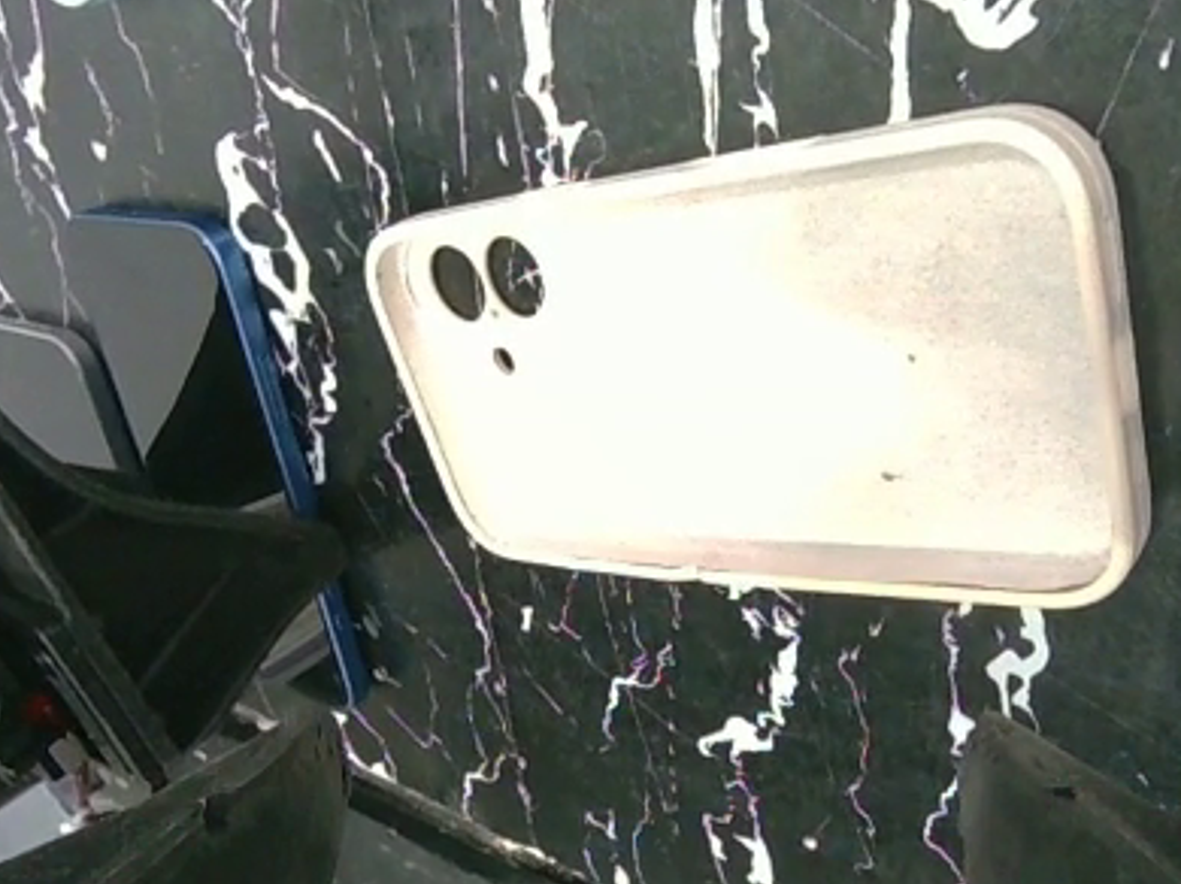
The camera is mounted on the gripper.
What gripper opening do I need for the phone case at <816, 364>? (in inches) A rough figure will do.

~3 inches

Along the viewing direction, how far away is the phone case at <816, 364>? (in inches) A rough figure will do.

~8 inches

